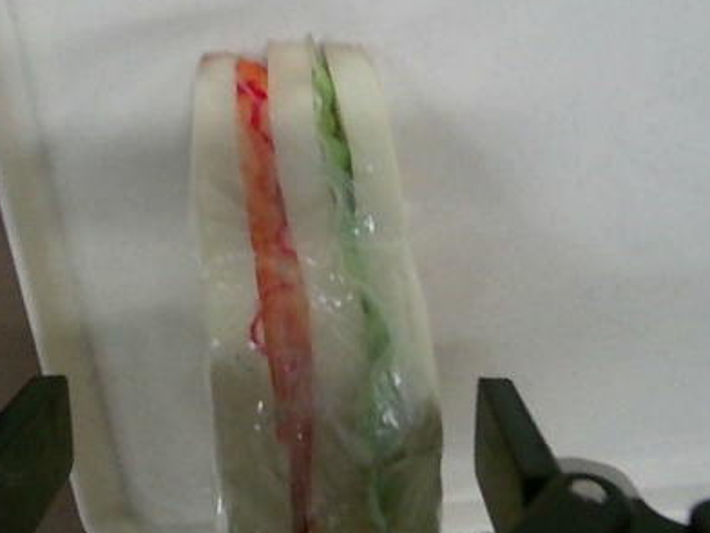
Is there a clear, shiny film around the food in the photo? Yes, there is.
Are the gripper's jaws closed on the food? No, they're apart.
Say how far the tool tip is from the wrapped sandwich at (288, 245). about 34 millimetres
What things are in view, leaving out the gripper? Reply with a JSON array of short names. ["wrapped sandwich", "white tray"]
